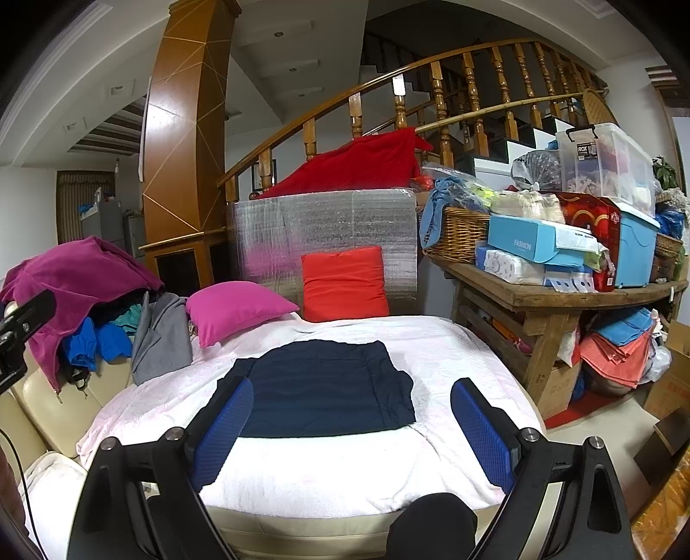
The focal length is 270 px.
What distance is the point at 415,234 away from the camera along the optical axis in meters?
1.26

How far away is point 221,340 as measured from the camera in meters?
0.91

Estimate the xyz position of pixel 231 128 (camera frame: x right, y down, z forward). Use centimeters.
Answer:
(-196.9, -291.8, 339.5)

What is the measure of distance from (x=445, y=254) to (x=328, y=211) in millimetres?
612

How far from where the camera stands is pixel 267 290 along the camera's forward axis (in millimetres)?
1006

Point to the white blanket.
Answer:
(345, 465)

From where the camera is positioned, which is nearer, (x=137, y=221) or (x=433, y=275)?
(x=433, y=275)

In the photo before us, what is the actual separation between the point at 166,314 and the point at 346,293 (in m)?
0.80

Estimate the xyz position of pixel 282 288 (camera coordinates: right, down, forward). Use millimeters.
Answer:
(-359, -78, 1397)

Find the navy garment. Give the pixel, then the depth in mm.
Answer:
(321, 385), 586 mm

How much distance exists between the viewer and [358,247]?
131.4 cm

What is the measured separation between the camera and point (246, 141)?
12.218ft

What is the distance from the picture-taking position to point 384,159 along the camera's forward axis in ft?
3.84

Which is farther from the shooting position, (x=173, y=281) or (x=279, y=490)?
(x=173, y=281)

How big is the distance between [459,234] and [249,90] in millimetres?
3331

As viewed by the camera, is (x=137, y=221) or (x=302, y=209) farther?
(x=137, y=221)

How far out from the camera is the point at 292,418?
507 mm

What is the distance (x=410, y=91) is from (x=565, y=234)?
12.034 ft

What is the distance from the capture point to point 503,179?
48.12 inches
